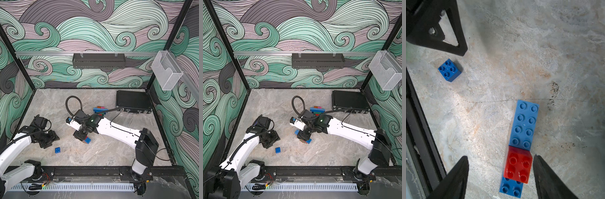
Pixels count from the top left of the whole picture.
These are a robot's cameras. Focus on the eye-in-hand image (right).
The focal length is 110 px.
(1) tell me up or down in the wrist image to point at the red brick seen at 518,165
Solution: Move down in the image.
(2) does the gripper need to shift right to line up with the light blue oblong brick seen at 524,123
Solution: Yep
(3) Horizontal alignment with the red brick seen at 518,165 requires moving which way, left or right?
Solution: Right, no doubt.
